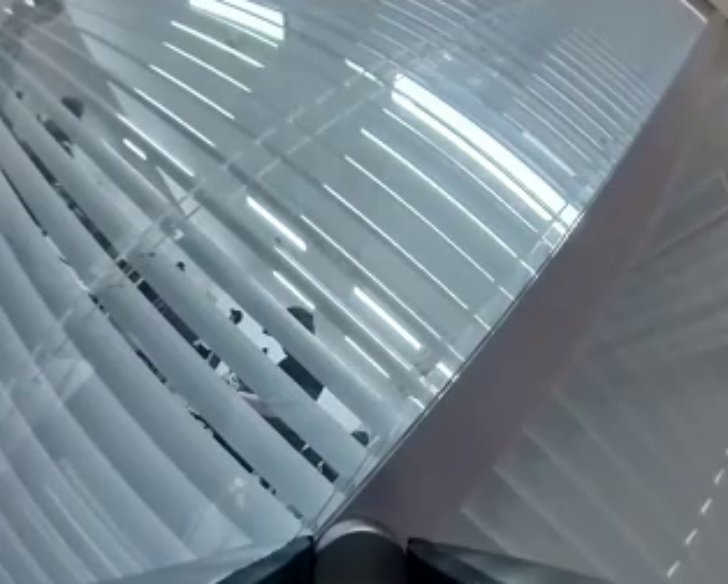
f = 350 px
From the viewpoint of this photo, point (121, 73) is 20 centimeters away.
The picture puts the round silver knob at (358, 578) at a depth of 8 centimeters.
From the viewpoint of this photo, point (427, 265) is 17 centimeters away.
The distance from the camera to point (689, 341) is 17 centimeters.
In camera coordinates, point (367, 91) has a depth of 21 centimeters.
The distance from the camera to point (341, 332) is 16 centimeters.
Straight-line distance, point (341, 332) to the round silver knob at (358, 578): 10 centimeters.
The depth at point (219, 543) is 12 centimeters.
